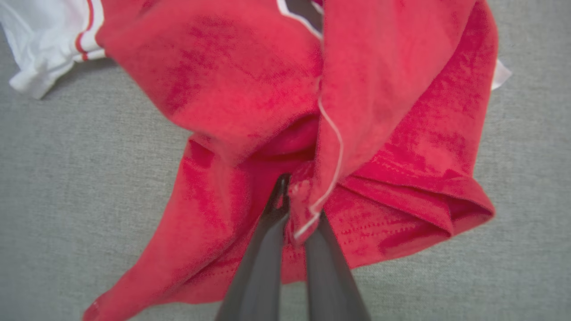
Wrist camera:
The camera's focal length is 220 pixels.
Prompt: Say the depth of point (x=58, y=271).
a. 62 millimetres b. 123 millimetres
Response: b.

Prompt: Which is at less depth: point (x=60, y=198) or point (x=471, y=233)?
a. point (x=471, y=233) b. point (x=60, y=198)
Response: a.

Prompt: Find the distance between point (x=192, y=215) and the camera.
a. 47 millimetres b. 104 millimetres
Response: b.

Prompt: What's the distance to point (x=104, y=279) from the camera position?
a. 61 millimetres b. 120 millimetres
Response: b.

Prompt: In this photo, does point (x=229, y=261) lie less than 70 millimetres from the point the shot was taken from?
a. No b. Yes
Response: a.

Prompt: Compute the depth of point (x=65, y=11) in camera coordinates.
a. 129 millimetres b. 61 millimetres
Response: a.

